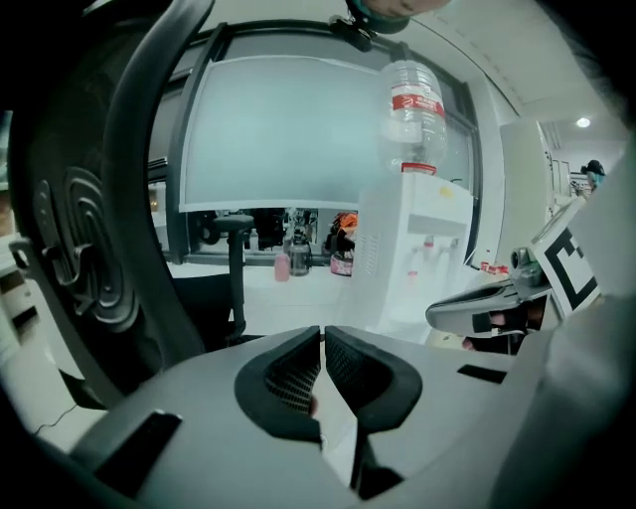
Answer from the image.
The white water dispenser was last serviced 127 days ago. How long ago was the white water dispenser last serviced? 127 days ago
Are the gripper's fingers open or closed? Closed, or nearly so
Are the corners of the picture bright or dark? Mostly dark
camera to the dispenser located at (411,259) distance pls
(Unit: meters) About 0.37 meters.
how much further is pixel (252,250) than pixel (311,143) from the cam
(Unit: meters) About 0.28 meters.
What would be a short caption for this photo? Gripper's view of an office water cooler
